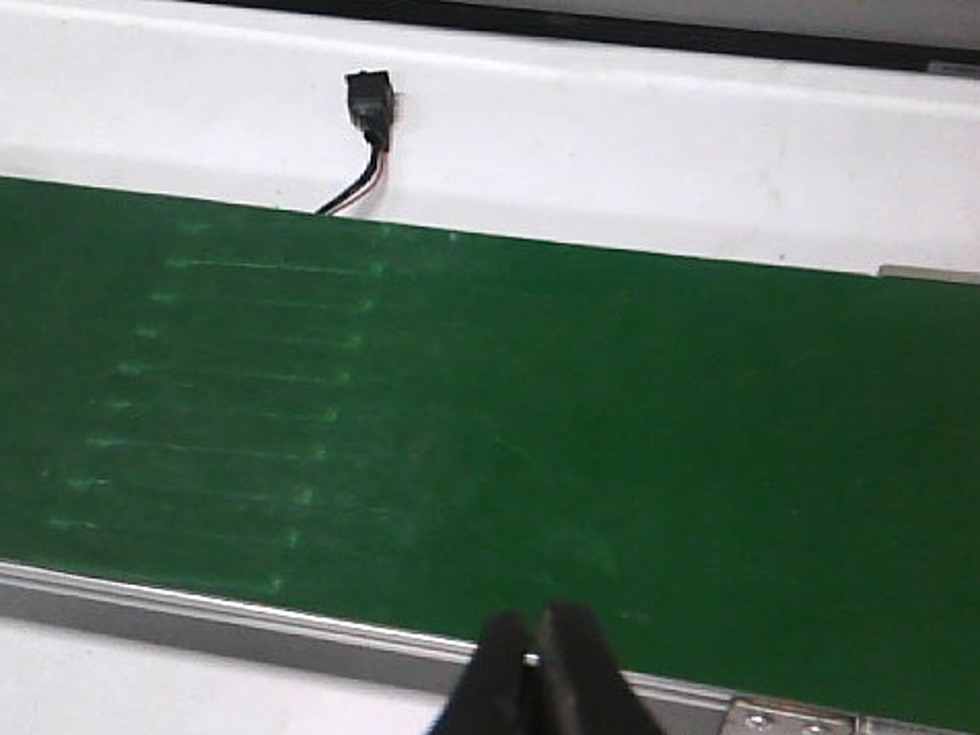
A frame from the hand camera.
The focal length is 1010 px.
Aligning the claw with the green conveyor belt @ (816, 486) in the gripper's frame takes 82 millimetres to the right and 59 millimetres down.
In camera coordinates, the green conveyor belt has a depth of 309 millimetres.
